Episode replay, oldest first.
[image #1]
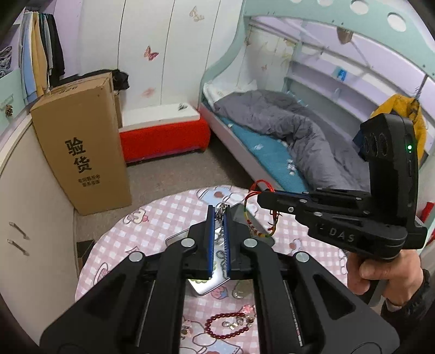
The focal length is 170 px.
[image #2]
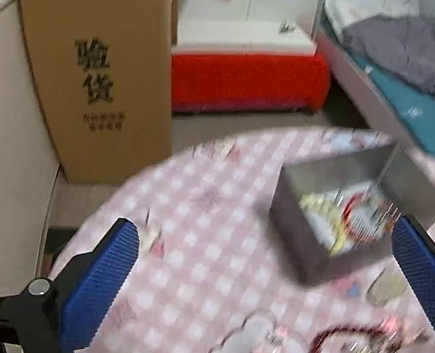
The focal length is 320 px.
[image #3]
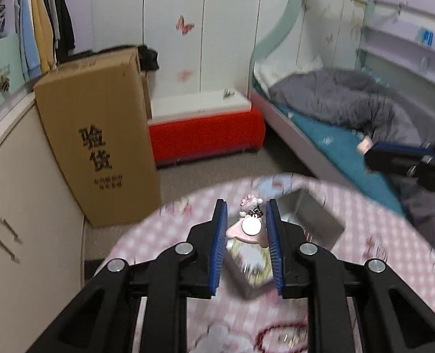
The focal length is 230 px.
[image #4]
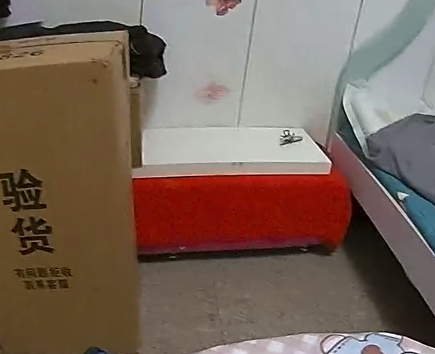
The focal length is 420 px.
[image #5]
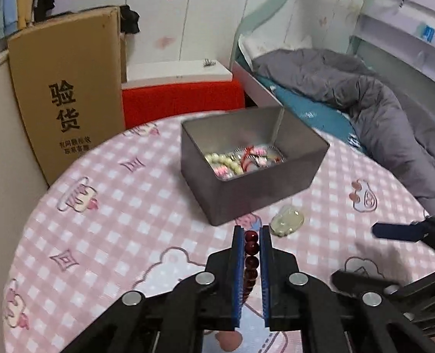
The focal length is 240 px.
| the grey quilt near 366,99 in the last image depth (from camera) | 93.1 cm. |
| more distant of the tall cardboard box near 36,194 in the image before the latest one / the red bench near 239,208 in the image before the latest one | The red bench. |
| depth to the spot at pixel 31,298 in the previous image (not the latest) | 95.7 cm. |
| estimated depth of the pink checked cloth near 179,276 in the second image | 26.1 cm. |
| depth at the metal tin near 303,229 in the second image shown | 23.5 cm. |
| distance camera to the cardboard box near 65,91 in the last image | 70.9 cm. |
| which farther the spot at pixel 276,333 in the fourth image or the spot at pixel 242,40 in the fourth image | The spot at pixel 242,40 in the fourth image. |
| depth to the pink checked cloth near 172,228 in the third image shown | 33.3 cm. |
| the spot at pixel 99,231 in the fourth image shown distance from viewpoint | 91.3 cm. |
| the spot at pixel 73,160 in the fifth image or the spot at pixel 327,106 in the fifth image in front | The spot at pixel 73,160 in the fifth image. |
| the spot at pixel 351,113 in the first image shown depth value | 118.1 cm. |
